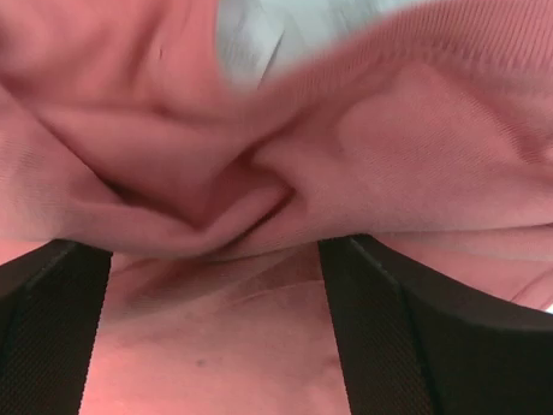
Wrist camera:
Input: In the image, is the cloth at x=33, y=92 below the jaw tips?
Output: No.
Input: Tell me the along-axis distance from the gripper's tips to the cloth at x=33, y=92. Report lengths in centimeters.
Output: 1.9cm.
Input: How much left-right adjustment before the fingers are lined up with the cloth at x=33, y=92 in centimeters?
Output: Left by 5.2cm.
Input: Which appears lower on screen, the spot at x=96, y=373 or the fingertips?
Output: The spot at x=96, y=373.
